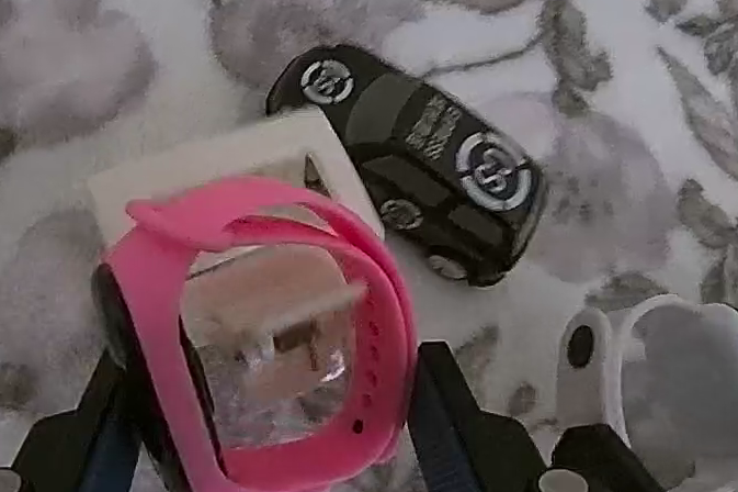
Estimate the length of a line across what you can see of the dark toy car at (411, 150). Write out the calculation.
True span ≈ 7.0 cm
Endpoints: (302, 54), (523, 249)
Span in the image = √((523 - 302)² + (249 - 54)²) = 295 px
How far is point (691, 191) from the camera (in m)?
0.193
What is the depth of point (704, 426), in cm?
12.6
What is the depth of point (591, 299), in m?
0.174
